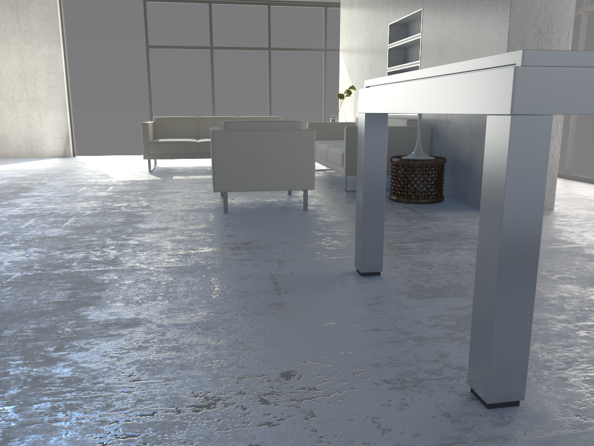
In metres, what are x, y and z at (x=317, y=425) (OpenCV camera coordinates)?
(0.05, 0.48, 1.22)

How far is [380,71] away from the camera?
6.14 metres

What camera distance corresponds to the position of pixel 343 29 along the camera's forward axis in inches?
301

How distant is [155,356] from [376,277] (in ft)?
3.59

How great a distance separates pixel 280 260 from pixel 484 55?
2408mm

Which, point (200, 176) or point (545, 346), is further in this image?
point (200, 176)

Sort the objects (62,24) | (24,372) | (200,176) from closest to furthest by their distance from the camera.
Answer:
(24,372), (200,176), (62,24)

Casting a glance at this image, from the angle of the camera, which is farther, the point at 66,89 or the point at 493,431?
the point at 66,89

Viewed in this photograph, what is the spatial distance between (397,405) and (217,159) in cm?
267

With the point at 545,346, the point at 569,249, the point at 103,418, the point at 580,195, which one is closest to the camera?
the point at 103,418

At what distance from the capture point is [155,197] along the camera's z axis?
446cm

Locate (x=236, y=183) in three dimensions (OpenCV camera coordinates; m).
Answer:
(-0.44, -0.29, 3.74)

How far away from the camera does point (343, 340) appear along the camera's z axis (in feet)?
5.51

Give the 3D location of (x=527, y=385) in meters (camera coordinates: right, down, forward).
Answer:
(0.62, 0.44, 1.40)

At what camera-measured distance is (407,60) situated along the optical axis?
19.3ft

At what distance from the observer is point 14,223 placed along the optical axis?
3452mm

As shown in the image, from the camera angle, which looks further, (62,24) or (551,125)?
(62,24)

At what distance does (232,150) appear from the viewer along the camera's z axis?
3.69 meters

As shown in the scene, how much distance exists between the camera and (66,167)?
682cm

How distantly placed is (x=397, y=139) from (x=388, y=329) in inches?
126

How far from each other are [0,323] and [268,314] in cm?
94

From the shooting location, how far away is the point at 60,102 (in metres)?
8.19

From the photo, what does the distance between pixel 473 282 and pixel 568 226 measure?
1480mm
